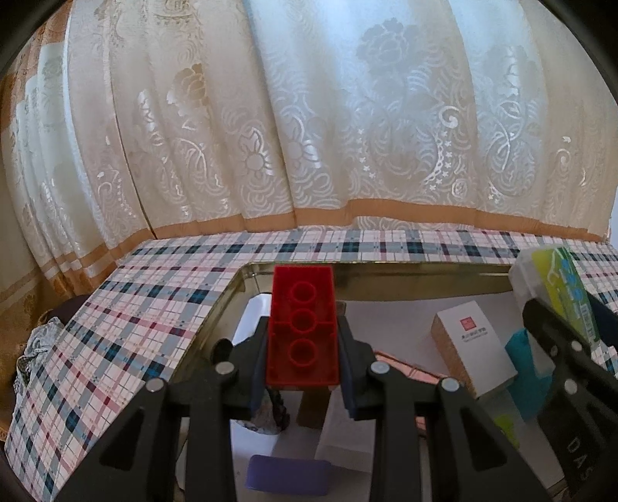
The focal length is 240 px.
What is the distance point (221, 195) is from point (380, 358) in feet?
1.080

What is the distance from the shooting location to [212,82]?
0.232m

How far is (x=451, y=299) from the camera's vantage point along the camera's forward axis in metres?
0.188

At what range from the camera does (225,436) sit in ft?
0.163

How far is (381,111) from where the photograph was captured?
0.248m

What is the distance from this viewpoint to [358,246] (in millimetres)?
300

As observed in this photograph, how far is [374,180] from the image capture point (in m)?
0.312

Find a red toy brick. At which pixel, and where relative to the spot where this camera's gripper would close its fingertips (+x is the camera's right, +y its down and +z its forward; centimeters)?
(301, 309), offset (0.0, -1.4, -2.2)

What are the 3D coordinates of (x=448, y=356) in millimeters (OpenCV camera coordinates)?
(105, 67, 137)

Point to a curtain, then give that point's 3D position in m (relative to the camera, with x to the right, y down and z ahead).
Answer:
(309, 116), at (0.009, -0.179, 0.246)

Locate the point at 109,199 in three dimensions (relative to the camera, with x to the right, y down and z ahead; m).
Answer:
(-0.405, -0.136, 0.361)

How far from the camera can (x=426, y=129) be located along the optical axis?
0.766 ft

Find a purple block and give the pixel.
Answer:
(288,475)

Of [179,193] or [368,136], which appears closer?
[368,136]

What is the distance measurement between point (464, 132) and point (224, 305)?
33.6cm

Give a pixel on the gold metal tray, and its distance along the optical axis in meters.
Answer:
[386,270], 0.191 meters

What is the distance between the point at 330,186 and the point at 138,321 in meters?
0.306

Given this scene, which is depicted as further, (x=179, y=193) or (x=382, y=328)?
(x=179, y=193)

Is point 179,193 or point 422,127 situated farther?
point 179,193

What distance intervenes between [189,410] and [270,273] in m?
0.161

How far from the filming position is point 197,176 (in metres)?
0.337
